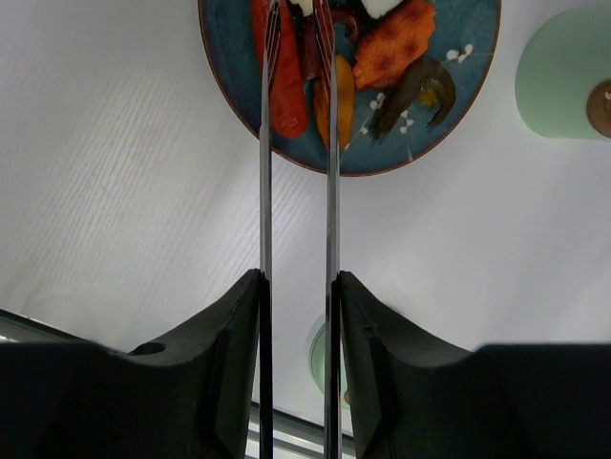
Can you tell me which way the gripper should slide sideways to line up with the blue plate @ <463, 40>?
Answer:
right
Quick question: if the gripper goes left, does it move away from the red sausage @ <287, 98>?
Answer:
no
